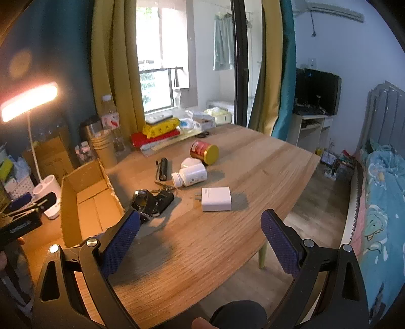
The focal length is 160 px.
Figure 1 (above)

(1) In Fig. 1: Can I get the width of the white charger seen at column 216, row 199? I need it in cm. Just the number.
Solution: 5.8
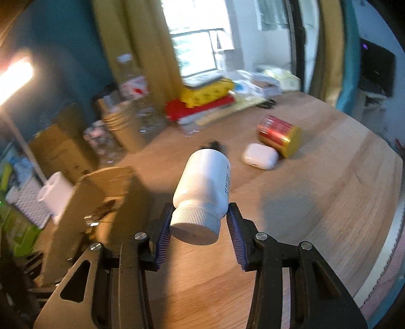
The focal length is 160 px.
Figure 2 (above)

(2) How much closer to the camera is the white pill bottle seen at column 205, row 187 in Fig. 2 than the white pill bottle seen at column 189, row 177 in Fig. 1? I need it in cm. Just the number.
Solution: 24.1
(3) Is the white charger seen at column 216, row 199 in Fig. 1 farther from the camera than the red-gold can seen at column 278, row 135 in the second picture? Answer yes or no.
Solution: Yes
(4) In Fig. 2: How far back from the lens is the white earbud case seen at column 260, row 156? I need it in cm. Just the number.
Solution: 23.5
